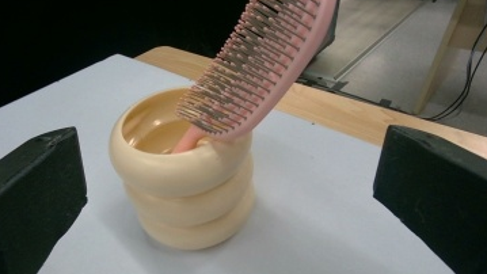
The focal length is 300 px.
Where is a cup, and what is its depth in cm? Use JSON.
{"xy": [183, 177], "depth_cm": 17.9}
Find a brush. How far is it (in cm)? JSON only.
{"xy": [259, 54], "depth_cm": 14.7}
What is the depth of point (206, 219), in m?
0.21
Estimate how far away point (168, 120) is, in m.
0.25
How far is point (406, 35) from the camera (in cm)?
207.4
